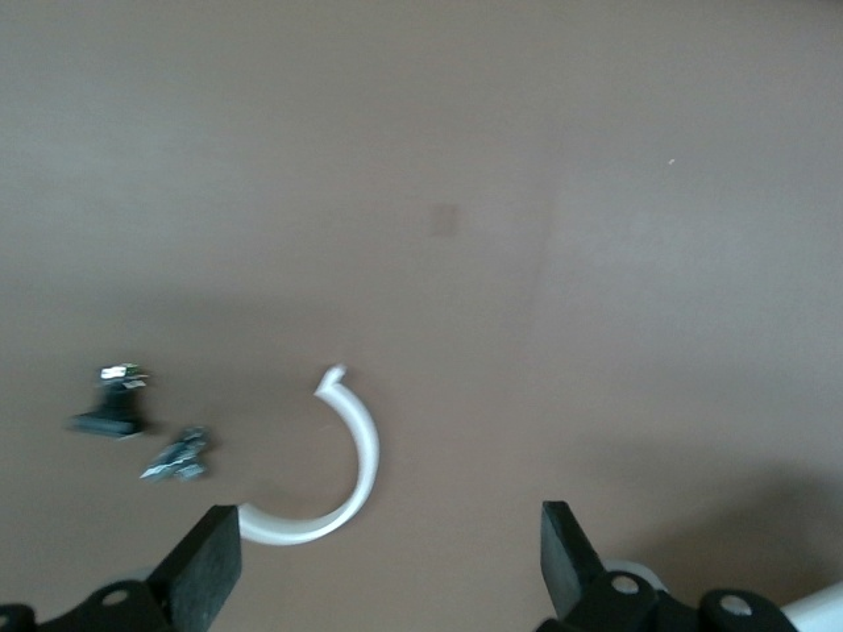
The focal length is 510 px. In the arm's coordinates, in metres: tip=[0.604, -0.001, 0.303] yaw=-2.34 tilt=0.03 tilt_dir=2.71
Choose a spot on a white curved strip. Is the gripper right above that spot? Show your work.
White curved strip: at (261, 527)
Spot straight below the gripper: (411, 347)
Gap right in the picture ≈ -0.146 m
Gap up in the picture ≈ -0.169 m
Picture right, in the arm's axes = (cos(yaw), sin(yaw)) = (cos(-2.34), sin(-2.34)) = (-0.696, -0.718)
Picture up, in the arm's axes = (-sin(yaw), cos(yaw)) = (0.718, -0.696)
Move = gap right · picture right + gap up · picture up = -0.146 · (-0.696, -0.718) + (-0.169) · (0.718, -0.696) = (-0.020, 0.222) m
Target = tip + move = (0.604, -0.001) + (-0.020, 0.222) = (0.584, 0.221) m
Length of the move = √((-0.020)² + 0.222²) = 0.223 m
Lined up (within 0.02 m)? 0.223 ≥ 0.02, so no
